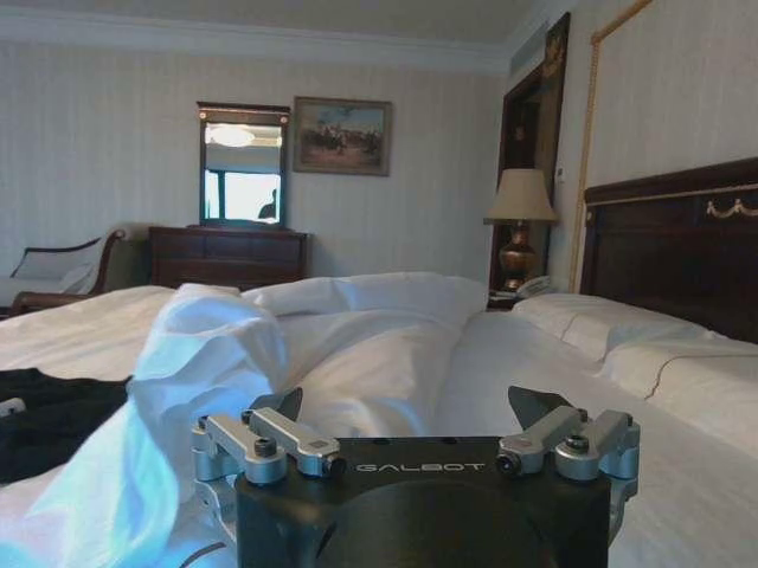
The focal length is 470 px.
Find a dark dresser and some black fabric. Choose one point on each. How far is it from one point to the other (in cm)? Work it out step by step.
Dark dresser: pixel (243, 259), depth ≈ 348.1 cm
Black fabric: pixel (66, 408), depth ≈ 68.7 cm
Offset across the image ≈ 68.8 cm
Depth offset = 348.1 - 68.7 = 279.4 cm
Distance = √(offset across the image² + depth offset²) = √(68.8² + 279.4²) = 287.7 cm
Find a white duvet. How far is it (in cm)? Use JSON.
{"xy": [364, 342], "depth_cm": 84.3}
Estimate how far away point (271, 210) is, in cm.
389.5
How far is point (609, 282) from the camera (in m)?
2.11
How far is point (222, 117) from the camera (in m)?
3.76
